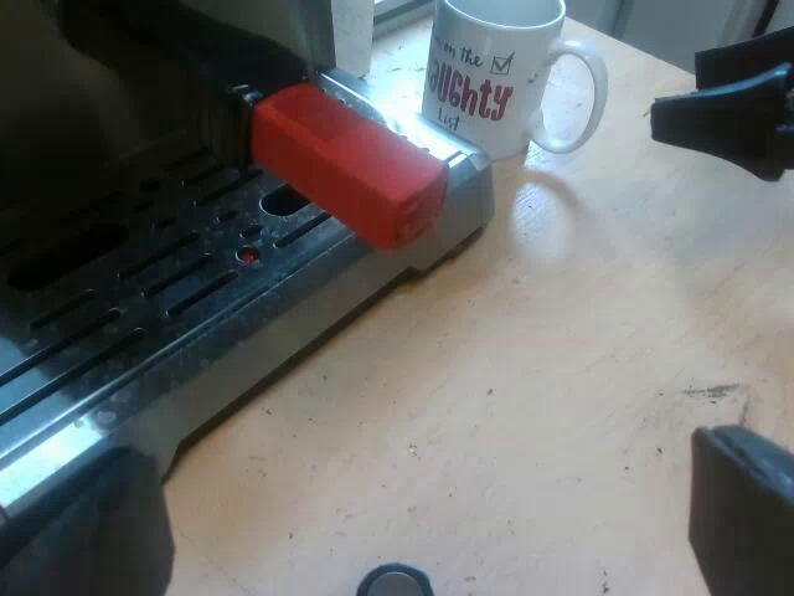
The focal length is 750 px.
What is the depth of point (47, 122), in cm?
33.3
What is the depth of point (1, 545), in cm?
8.7
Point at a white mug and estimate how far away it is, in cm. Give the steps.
Location: (496, 75)
Opposite edges: (427, 79), (606, 79)
Apparent size = 606 - 427 = 179 px
Physical size ~ 11.2 cm
Depth = focal length * physical size / apparent size = 750 * 11.2 / 179 = 46.9 cm
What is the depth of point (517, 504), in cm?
33.0
